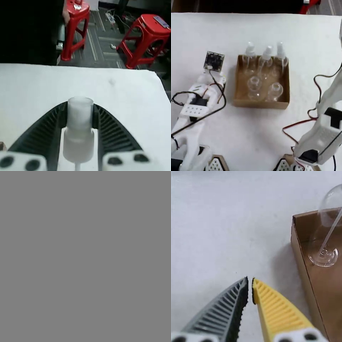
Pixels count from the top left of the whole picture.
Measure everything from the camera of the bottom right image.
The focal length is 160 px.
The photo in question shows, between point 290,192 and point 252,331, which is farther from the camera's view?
point 290,192

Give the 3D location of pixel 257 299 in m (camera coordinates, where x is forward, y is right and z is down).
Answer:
(0.111, 0.001, 0.029)

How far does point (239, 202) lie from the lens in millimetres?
230

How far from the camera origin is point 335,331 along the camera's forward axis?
0.16 metres

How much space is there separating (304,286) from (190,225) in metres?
0.16

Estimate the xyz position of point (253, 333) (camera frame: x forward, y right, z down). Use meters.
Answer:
(0.162, -0.003, 0.076)

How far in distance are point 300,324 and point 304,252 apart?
0.12m

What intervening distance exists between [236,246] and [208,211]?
7.1 centimetres

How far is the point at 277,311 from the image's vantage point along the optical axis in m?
0.09

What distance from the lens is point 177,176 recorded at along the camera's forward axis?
26.0 centimetres

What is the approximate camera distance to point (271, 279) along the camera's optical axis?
0.18 metres

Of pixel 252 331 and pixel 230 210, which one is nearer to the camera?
pixel 252 331

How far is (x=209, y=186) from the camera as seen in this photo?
0.25 m

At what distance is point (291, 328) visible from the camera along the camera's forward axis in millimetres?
81

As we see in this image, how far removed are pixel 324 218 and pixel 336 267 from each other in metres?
0.07

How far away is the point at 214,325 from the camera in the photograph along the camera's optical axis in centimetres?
8.4
